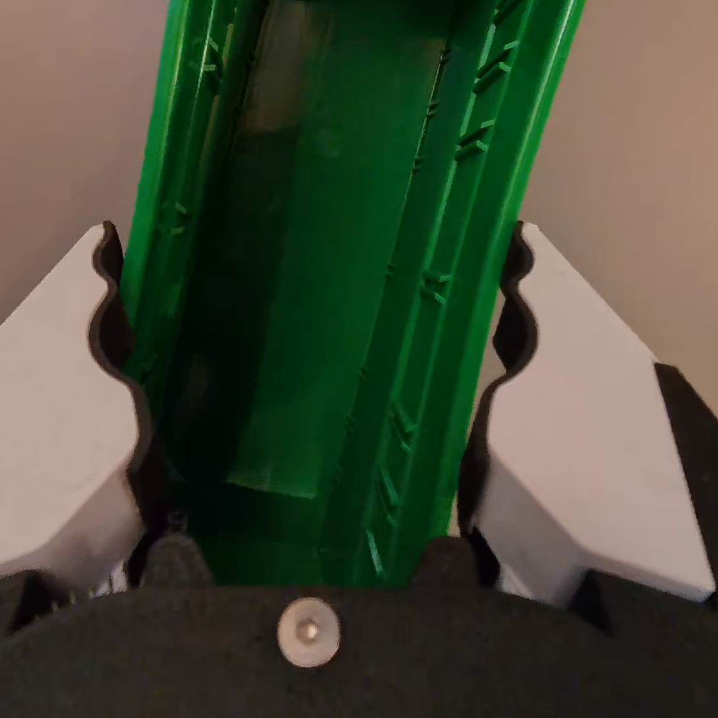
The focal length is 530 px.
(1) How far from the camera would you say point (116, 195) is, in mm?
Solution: 246 mm
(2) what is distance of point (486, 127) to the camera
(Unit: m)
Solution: 0.144 m
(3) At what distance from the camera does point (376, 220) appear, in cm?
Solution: 20.6 cm
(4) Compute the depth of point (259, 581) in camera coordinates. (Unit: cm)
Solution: 21.3 cm
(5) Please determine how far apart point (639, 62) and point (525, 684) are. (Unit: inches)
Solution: 12.6 in
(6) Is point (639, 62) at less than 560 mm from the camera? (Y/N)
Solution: Y
